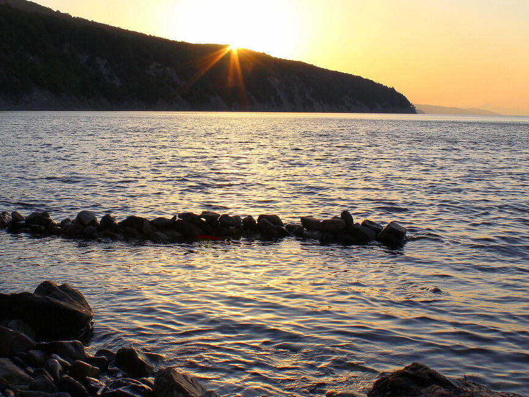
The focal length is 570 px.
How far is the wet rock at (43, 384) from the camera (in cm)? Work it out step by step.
Edges: (28, 384), (57, 389)
Actual size ~ 38.3 cm
Size in the image = sqrt((57 - 28)**2 + (389 - 384)**2) = 29 px
Distance from the camera = focal length * actual size / size in the image = 570 * 38.3 / 29 = 752.8 cm
